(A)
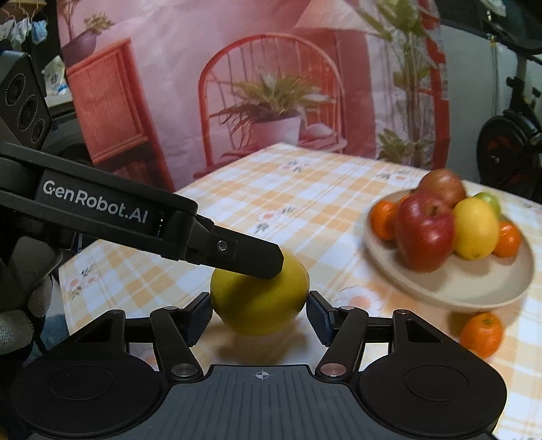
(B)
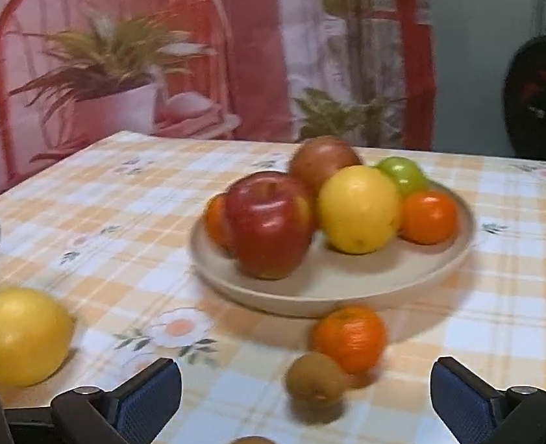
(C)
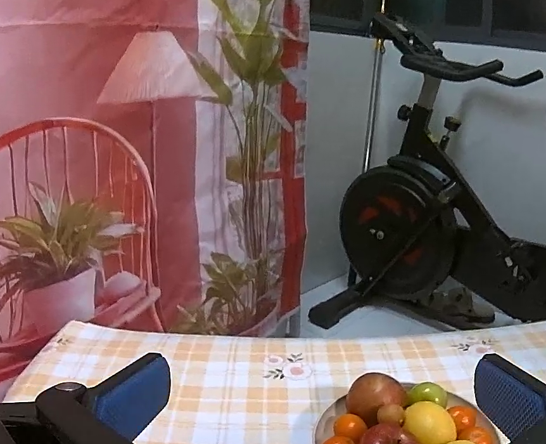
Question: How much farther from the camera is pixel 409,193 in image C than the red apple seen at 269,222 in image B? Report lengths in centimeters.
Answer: 120.6

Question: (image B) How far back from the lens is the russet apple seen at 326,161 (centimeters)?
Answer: 35.5

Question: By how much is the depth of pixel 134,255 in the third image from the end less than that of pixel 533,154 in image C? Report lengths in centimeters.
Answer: 110.3

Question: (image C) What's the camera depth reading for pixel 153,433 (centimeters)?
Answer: 47.3

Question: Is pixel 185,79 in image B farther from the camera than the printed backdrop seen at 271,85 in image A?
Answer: Yes

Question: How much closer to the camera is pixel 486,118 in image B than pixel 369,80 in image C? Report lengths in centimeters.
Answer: 28.5

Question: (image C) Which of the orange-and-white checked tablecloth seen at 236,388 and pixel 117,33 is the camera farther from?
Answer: pixel 117,33

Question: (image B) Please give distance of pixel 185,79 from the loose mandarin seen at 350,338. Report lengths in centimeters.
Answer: 68.4

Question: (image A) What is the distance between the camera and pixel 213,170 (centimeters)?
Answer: 68.7

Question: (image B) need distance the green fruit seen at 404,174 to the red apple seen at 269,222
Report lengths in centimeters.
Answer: 11.6

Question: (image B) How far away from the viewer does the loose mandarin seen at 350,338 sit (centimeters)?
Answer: 22.2

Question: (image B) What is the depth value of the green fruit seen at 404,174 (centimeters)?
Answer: 33.8

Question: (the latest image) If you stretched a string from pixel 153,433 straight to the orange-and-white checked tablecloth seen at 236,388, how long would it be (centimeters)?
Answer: 12.3

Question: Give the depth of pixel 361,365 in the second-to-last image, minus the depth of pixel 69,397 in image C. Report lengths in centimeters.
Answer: 12.9

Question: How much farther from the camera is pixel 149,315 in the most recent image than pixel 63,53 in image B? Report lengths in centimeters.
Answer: 19.2

